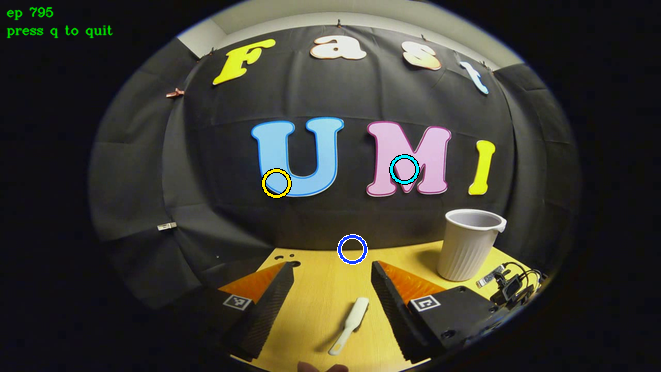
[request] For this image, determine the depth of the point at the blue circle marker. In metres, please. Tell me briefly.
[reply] Close to 0.667m.
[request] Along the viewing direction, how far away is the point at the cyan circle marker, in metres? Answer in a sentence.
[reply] That's 0.546m.
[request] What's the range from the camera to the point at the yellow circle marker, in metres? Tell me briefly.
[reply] Roughly 0.545m from the viewpoint.
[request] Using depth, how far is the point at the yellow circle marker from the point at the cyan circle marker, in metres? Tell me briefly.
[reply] Estimated: 0.452m.
